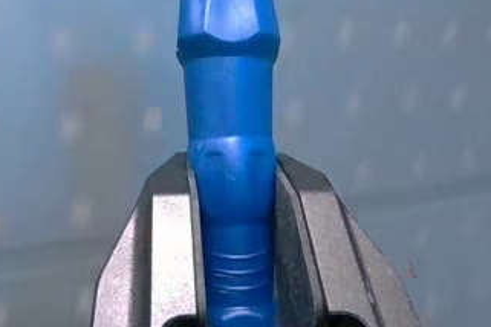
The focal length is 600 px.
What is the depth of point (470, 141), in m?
0.24
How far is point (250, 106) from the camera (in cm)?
16.9
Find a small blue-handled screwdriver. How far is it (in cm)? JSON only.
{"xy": [227, 25], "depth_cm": 16.7}
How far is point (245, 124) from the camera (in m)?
0.17
